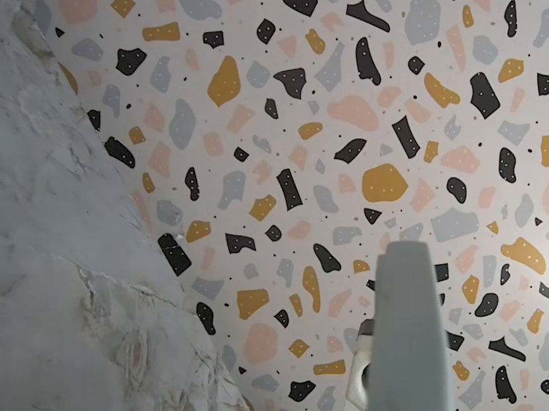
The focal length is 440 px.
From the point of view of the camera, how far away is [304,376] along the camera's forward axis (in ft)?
2.241

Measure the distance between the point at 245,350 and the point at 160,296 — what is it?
177mm

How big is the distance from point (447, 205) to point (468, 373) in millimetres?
251

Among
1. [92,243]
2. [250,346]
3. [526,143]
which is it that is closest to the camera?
[92,243]

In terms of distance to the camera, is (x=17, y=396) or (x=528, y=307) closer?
(x=17, y=396)

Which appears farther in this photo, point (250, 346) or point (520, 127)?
point (250, 346)

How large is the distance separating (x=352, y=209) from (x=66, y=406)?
40.1cm

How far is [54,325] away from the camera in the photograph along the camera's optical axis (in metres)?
0.448

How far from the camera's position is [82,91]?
733mm

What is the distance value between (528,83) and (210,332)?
0.586m

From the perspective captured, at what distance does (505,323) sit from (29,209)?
596 mm

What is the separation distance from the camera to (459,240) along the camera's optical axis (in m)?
0.619

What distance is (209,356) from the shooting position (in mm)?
612

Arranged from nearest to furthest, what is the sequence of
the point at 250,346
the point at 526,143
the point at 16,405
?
the point at 16,405, the point at 526,143, the point at 250,346

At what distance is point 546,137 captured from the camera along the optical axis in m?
0.582

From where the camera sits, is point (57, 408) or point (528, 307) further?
point (528, 307)

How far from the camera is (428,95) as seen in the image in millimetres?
620

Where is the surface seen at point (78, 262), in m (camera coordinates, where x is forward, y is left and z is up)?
(0.511, 0.183, -0.057)

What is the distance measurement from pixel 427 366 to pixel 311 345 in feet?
2.119

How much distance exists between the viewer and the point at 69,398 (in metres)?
0.420

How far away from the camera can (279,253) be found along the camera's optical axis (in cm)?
68.4

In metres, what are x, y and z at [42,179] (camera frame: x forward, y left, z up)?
(0.533, 0.216, 0.018)

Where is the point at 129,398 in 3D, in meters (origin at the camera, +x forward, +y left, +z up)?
(0.471, 0.134, -0.179)
